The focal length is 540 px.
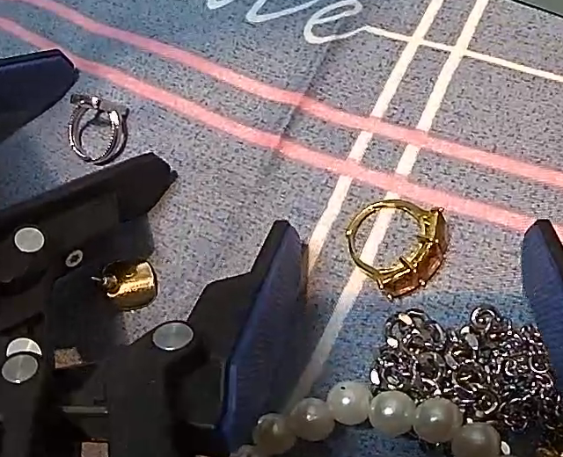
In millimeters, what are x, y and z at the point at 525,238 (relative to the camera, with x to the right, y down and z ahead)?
(53, 4, 112)

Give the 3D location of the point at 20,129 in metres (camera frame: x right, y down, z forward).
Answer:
(-0.088, -0.027, 0.165)

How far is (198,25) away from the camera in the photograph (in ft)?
0.53

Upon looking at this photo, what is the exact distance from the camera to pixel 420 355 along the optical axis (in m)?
0.12

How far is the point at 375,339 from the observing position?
4.88 inches

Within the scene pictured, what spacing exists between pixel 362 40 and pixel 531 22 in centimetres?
5.2

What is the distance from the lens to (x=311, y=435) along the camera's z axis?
115 mm

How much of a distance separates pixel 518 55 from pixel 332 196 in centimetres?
6.7

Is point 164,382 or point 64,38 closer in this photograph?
point 164,382

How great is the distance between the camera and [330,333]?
0.13 metres

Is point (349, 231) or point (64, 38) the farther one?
point (64, 38)

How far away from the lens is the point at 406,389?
0.376 ft

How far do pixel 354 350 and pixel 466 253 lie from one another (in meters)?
0.04

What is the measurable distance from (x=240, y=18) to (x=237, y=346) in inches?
4.36

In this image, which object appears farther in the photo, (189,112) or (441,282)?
(189,112)

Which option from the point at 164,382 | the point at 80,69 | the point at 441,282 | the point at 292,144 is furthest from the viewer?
the point at 80,69

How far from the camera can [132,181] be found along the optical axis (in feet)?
0.45

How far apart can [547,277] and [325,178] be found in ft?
0.21

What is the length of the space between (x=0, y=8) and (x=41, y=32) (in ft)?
0.12

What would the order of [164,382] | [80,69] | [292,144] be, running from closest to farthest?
[164,382] → [292,144] → [80,69]

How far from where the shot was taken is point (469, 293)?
0.399 feet

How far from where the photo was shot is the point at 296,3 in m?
0.16

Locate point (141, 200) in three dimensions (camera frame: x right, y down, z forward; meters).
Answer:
(-0.038, -0.006, 0.142)
